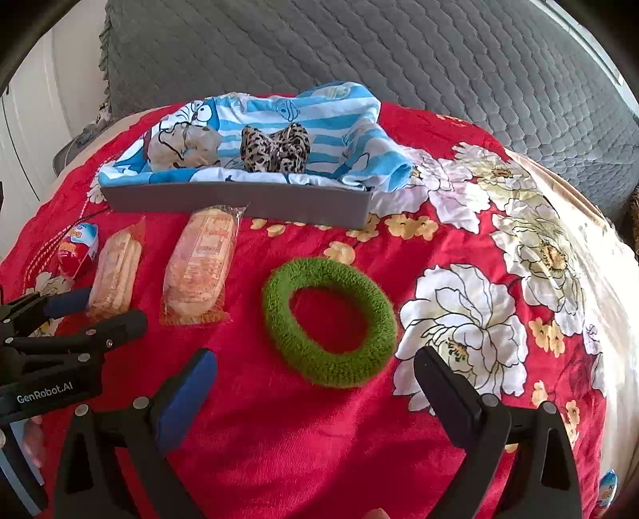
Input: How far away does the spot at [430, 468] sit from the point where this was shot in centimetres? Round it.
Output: 9 cm
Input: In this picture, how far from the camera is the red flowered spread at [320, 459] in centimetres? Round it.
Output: 10 cm
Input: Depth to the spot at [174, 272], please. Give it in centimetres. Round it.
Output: 13 cm
